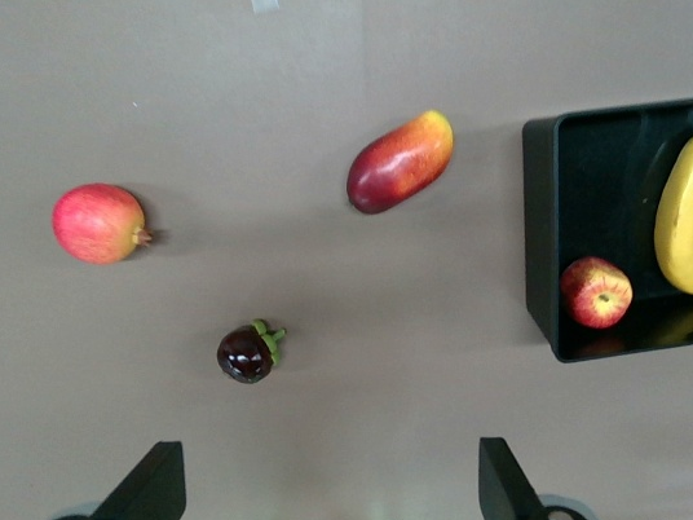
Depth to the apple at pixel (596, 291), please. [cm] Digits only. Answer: 50.3
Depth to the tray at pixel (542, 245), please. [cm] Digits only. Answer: 48.9
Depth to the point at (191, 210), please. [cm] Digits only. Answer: 52.4
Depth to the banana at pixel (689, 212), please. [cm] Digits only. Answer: 51.3
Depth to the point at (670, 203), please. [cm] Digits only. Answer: 52.1
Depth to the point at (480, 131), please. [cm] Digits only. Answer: 51.3
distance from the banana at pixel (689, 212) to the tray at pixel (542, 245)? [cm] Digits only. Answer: 17.5
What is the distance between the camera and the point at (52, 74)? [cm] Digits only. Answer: 48.2
